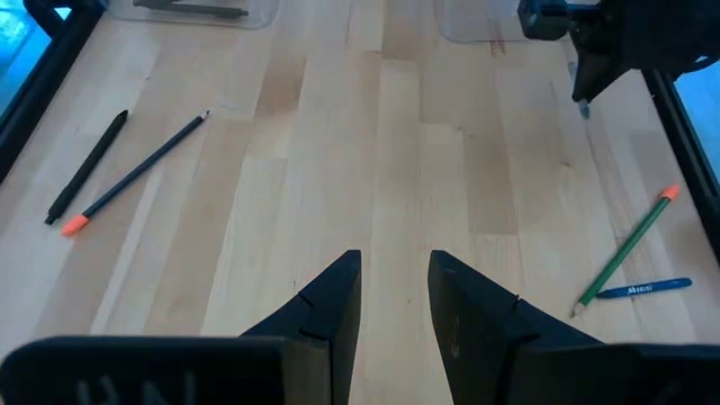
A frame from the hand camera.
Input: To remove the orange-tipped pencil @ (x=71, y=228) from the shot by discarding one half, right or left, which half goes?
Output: Left.
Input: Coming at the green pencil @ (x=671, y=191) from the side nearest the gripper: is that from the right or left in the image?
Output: Left.
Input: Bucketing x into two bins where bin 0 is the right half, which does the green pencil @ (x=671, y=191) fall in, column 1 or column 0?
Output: Column 0.
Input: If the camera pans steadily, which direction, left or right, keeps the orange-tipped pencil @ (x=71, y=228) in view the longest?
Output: Left.
